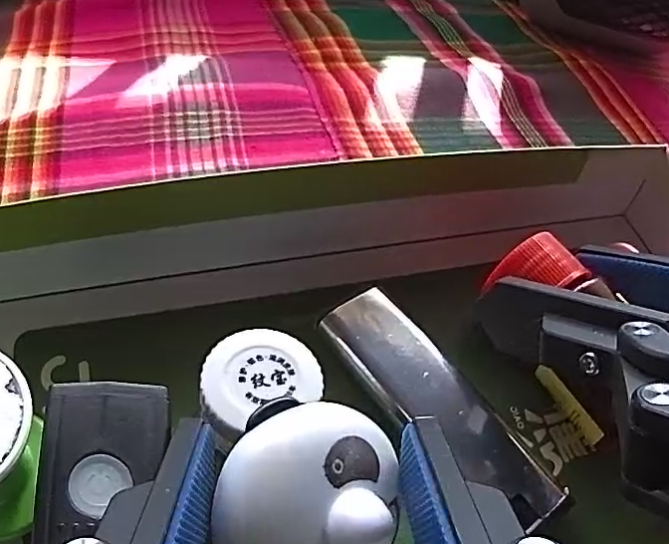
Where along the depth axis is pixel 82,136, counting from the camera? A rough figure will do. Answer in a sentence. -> Measured from the camera, pixel 82,136 is 20 centimeters away.
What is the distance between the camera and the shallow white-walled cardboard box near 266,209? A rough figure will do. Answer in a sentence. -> From the lens, the shallow white-walled cardboard box near 266,209 is about 16 centimeters away.
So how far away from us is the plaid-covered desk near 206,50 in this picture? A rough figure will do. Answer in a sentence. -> The plaid-covered desk near 206,50 is at a depth of 25 centimeters.
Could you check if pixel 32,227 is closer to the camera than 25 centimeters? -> yes
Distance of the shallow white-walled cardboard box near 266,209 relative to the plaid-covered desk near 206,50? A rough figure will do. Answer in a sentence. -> The distance separating the plaid-covered desk near 206,50 and the shallow white-walled cardboard box near 266,209 is roughly 13 centimeters.
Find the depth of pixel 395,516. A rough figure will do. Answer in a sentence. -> Measured from the camera, pixel 395,516 is 11 centimeters away.
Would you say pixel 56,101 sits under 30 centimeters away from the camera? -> yes
